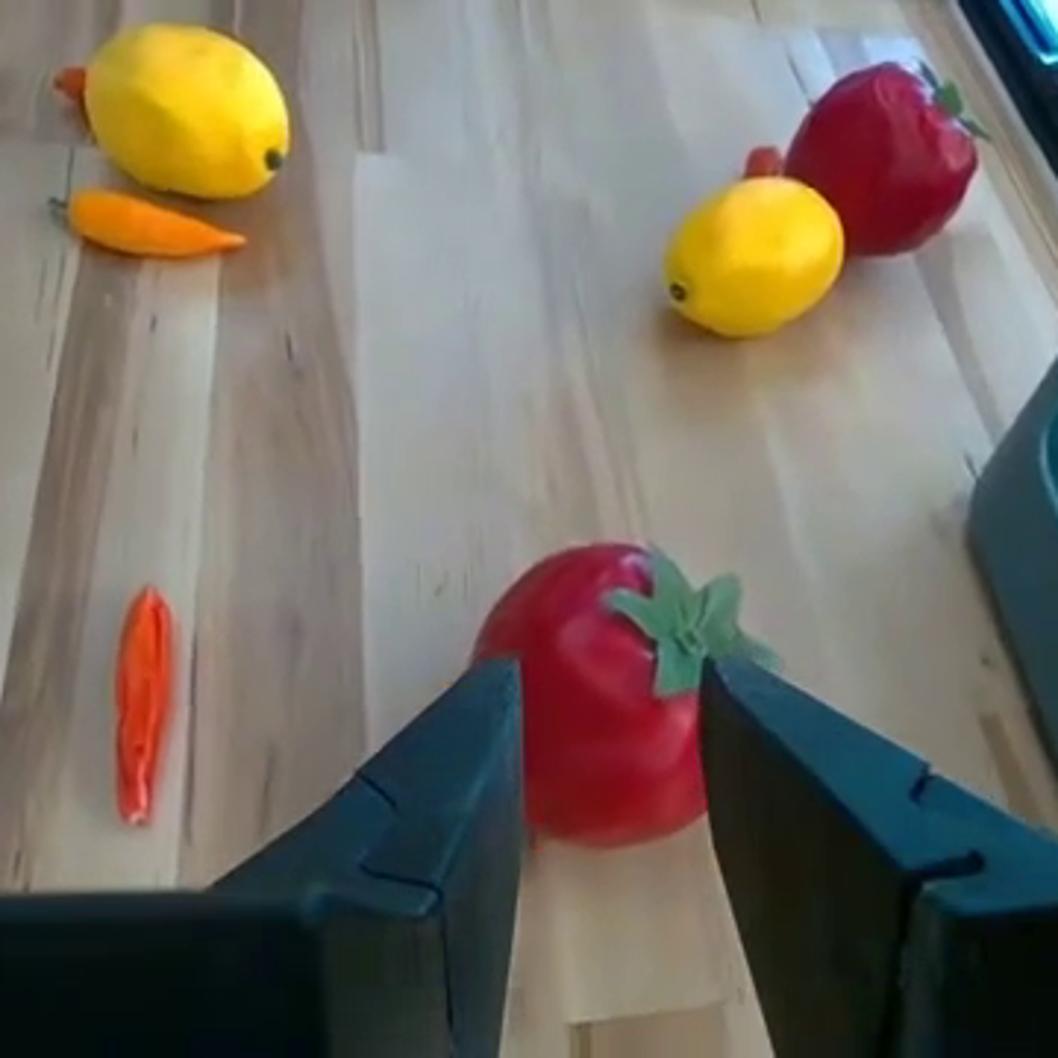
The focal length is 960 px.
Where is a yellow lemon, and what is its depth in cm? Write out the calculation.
Location: (759, 245)
Edge pixels: (691, 319), (815, 195)
Apparent size = √((815 − 691)² + (319 − 195)²) = 175 px
True size ≈ 6.0 cm
Depth = focal length × true size ÷ apparent size = 960 × 6.0 ÷ 175 = 32.9 cm
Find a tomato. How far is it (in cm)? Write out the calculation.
Location: (601, 618)
Edge pixels: (585, 546), (680, 827)
Apparent size = √((680 − 585)² + (827 − 546)²) = 297 px
True size ≈ 6.5 cm
Depth = focal length × true size ÷ apparent size = 960 × 6.5 ÷ 297 = 21.0 cm
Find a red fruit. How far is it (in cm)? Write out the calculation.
Location: (883, 151)
Edge pixels: (835, 87), (943, 222)
Apparent size = √((943 − 835)² + (222 − 87)²) = 173 px
True size ≈ 6.2 cm
Depth = focal length × true size ÷ apparent size = 960 × 6.2 ÷ 173 = 34.4 cm
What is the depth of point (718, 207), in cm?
31.3
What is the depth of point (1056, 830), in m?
0.268
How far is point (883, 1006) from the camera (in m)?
0.064
